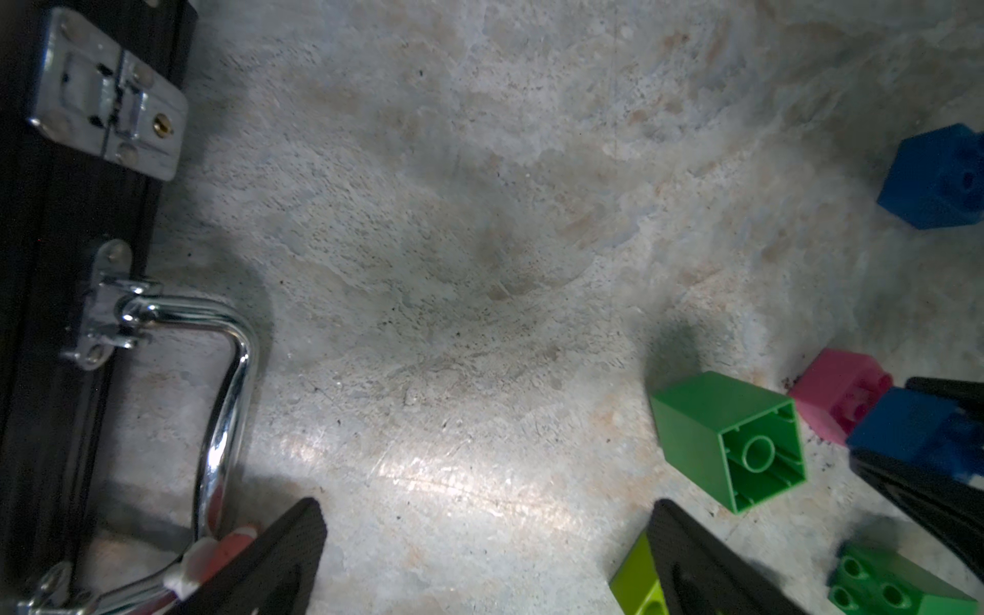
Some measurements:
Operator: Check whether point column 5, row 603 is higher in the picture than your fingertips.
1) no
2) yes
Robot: 1) no
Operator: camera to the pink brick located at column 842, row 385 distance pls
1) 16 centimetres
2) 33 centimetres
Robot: 1) 16 centimetres
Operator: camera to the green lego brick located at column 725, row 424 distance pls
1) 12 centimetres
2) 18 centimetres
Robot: 1) 12 centimetres
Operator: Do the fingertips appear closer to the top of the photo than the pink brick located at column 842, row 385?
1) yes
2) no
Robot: 2) no
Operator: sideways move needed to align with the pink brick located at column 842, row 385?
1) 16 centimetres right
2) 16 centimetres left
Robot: 1) 16 centimetres right
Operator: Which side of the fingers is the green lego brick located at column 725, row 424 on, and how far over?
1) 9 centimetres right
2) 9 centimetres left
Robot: 1) 9 centimetres right
